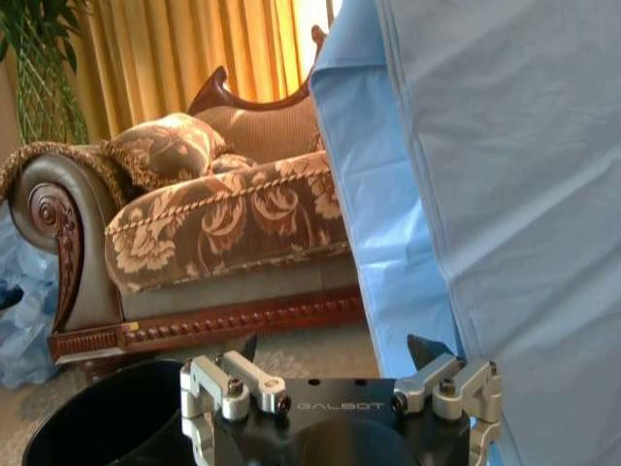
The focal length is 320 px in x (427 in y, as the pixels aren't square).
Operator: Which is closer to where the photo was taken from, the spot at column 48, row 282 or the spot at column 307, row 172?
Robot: The spot at column 307, row 172 sits closer.
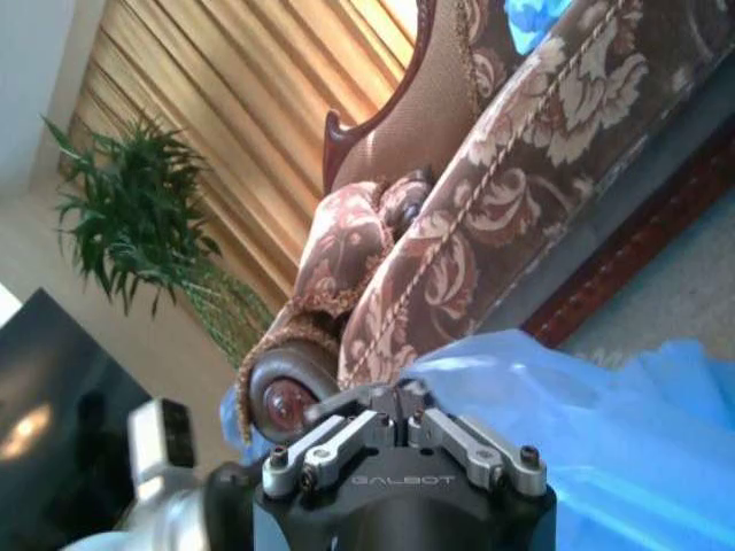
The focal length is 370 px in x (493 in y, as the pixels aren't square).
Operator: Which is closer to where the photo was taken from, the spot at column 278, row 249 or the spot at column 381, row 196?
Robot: The spot at column 381, row 196 sits closer.
